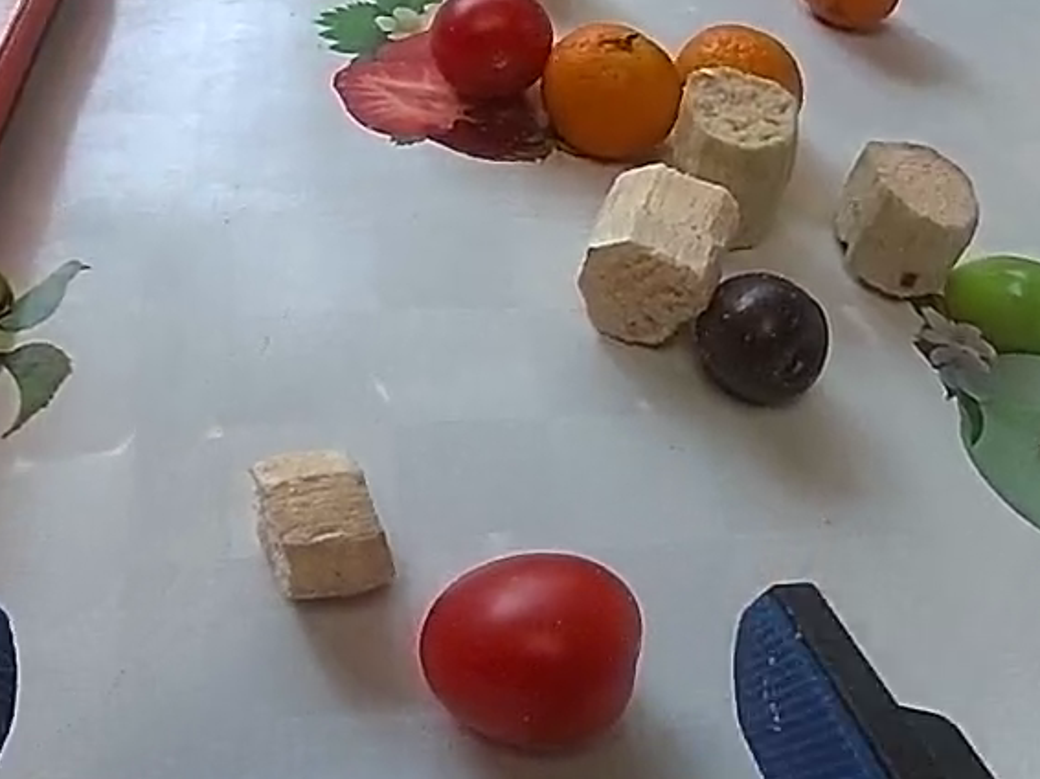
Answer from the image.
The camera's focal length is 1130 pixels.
With respect to the red tomato located at x=535, y=638, what is the relative position of the orange located at x=607, y=90 along the camera's left/right, up/down and forward/back axes? Answer in centimetres.
3.2 right, 9.9 up and 10.4 forward
Is the width of the red tomato located at x=535, y=638 small enough for fingers that open to 5 centimeters? Answer yes or no.
yes
